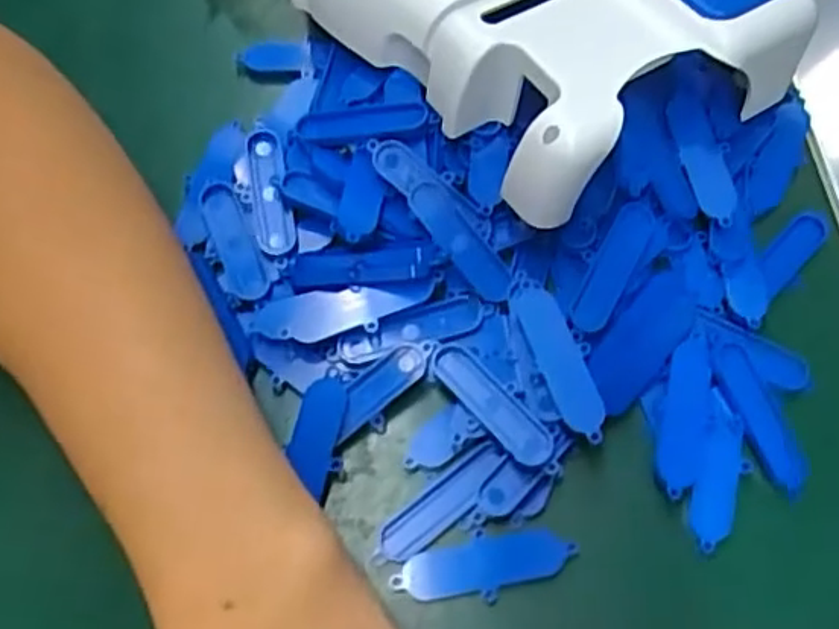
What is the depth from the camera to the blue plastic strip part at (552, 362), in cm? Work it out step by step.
Edge pixels: (523, 284), (598, 441)
Physical size across the line of sight ≈ 6.0 cm
Size in pixels = √((598 − 523)² + (441 − 284)²) = 174 px
Focal length ≈ 860 px
Distance from the camera = focal length × physical size / size in pixels = 860 × 6.0 / 174 = 29.7 cm
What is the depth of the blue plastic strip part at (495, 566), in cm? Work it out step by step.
Edge pixels: (396, 591), (566, 541)
Physical size across the line of sight ≈ 5.7 cm
Size in pixels = √((566 − 396)² + (591 − 541)²) = 177 px
Distance from the camera = focal length × physical size / size in pixels = 860 × 5.7 / 177 = 27.7 cm
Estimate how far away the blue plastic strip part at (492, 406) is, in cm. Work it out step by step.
Edge pixels: (438, 350), (549, 461)
Physical size across the line of sight ≈ 5.4 cm
Size in pixels = √((549 − 438)² + (461 − 350)²) = 157 px
Distance from the camera = focal length × physical size / size in pixels = 860 × 5.4 / 157 = 29.6 cm
